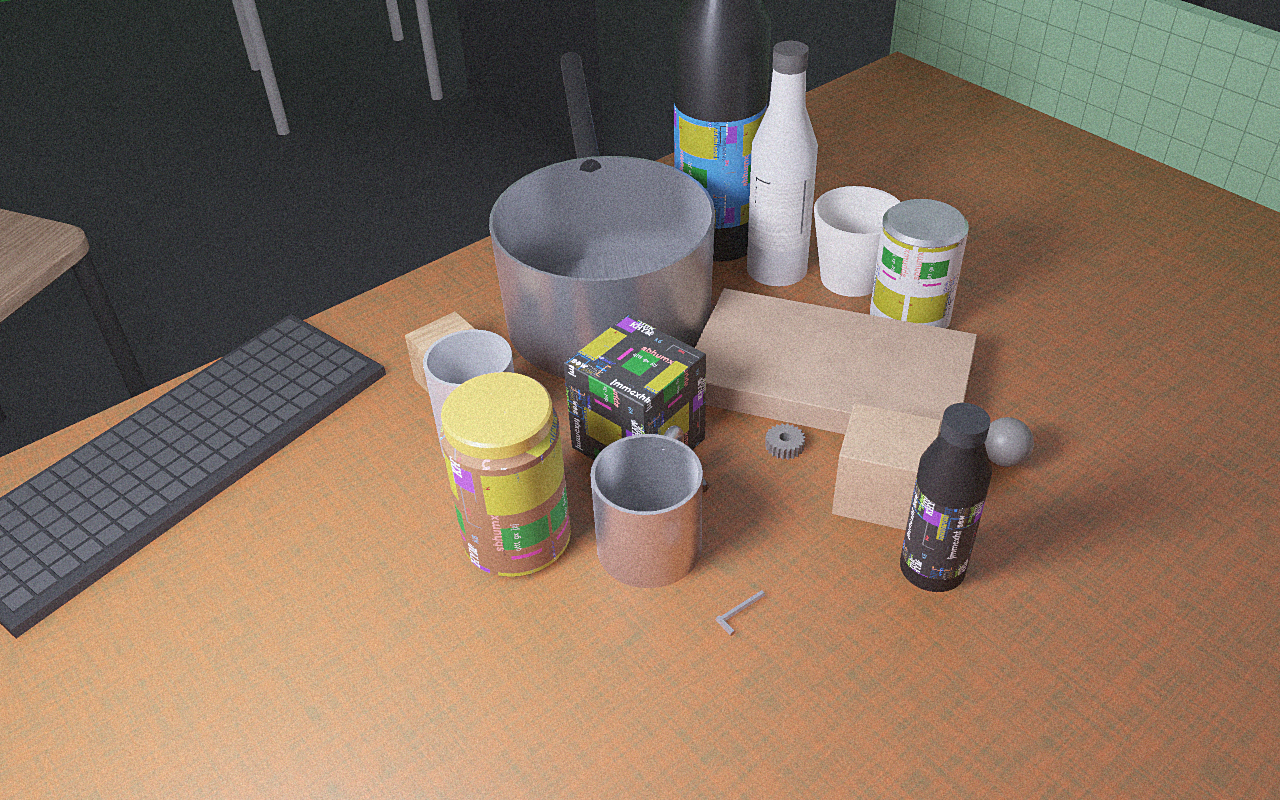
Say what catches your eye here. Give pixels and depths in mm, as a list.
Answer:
- bottle (783, 175): 1003 mm

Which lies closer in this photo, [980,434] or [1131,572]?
[980,434]

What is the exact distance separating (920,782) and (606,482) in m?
0.300

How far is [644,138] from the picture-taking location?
257.4 centimetres

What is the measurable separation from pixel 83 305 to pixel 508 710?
1.775 meters

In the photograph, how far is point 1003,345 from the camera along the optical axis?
1.010 m

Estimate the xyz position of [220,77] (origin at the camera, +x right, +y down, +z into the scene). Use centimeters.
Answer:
(-108.7, -83.6, 287.5)

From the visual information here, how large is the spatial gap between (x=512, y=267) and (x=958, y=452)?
41.0 centimetres

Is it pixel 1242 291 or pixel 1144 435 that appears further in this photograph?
pixel 1242 291

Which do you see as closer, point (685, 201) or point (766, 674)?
point (766, 674)

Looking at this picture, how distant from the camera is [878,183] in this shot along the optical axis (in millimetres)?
1219

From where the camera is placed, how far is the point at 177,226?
2359 mm

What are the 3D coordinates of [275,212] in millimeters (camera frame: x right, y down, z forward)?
(-785, -404, 2388)

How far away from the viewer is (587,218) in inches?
43.12

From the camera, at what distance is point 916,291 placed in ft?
3.206

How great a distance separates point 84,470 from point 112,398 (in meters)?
1.157

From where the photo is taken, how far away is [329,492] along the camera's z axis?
2.955 ft

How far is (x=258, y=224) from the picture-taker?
235.5 cm
